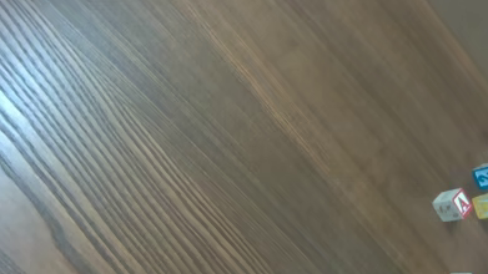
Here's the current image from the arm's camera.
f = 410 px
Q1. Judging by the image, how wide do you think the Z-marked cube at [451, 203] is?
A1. 1.5 inches

